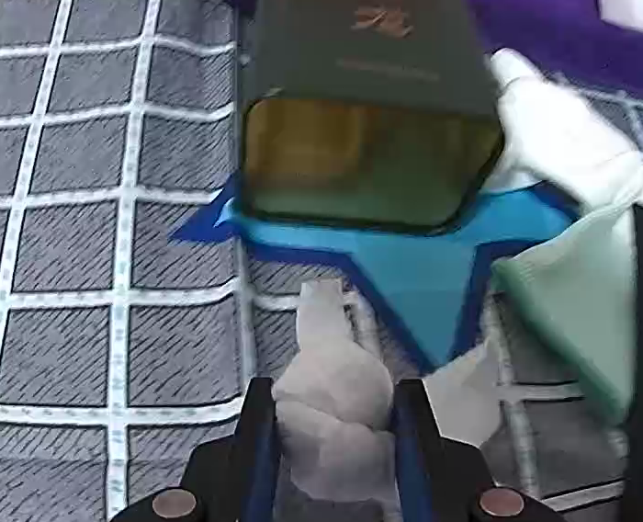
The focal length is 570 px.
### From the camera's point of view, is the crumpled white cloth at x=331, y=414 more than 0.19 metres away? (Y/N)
N

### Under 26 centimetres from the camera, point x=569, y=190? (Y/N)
Y

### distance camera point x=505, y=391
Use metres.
0.172 metres from the camera.

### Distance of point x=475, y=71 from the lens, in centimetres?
Around 16.6 centimetres.

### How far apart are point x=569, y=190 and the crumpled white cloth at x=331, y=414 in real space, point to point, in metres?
Best guess: 0.143 metres.

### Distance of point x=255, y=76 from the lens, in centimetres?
Looks like 15.5 centimetres.

